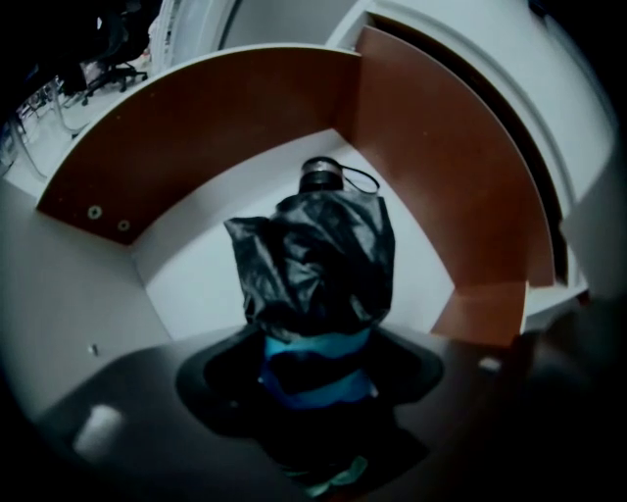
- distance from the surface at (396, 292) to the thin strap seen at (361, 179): 123 millimeters
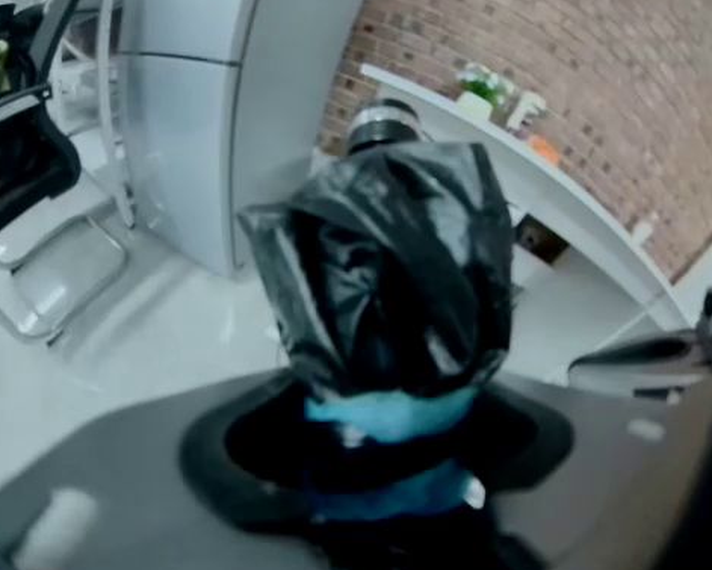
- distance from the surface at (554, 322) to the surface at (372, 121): 978 millimeters
